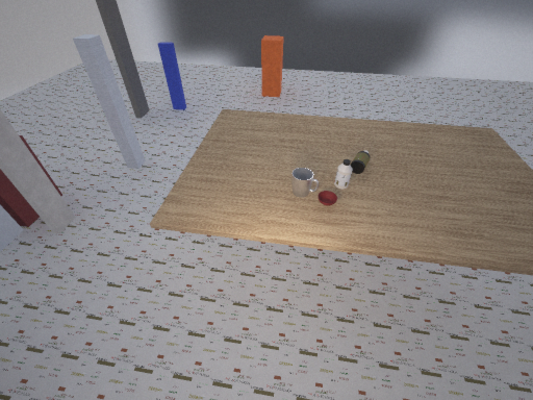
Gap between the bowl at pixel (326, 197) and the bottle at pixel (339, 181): 7.9 centimeters
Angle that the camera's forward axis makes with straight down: 47 degrees
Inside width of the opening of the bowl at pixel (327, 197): 7.8 centimeters
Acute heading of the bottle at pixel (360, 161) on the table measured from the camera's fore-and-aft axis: 31 degrees
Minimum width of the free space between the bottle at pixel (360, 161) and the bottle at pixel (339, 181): 8.3 centimeters
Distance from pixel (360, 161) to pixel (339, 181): 15.9 centimeters
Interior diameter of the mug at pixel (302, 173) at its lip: 8.6 centimeters
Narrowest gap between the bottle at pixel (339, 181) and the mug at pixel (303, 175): 11.4 centimeters
